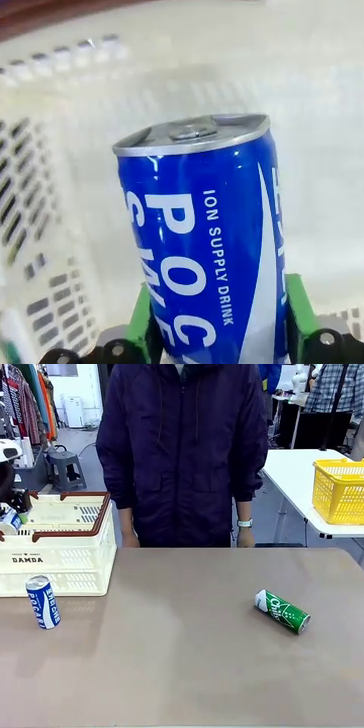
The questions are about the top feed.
Work out how far the blue can seen at (202, 285) is from the camera's viewpoint. Report lengths in mm. 105 mm.
Depth to point (110, 83), please. Report lengths in mm. 293 mm.
Distance of point (144, 237) from the lens, in mm? 109 mm.
Which of point (257, 240) and point (354, 299) is at the front, depth-wise? Point (257, 240).
